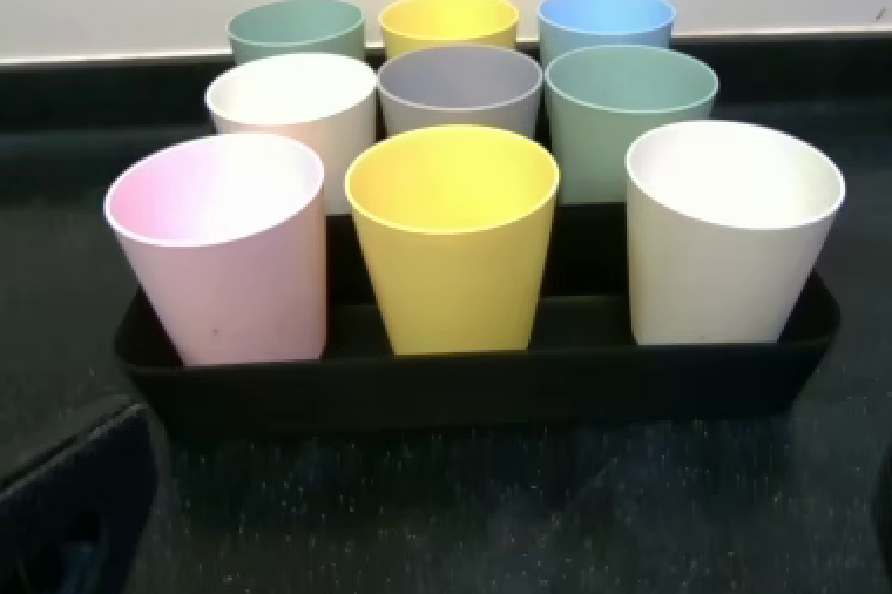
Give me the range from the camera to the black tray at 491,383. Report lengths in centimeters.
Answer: 27.4 centimeters.
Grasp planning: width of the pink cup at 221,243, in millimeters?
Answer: 67 millimeters.
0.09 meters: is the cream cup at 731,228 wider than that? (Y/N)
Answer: N.
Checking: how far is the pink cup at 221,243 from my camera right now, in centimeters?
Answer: 23.9 centimeters.
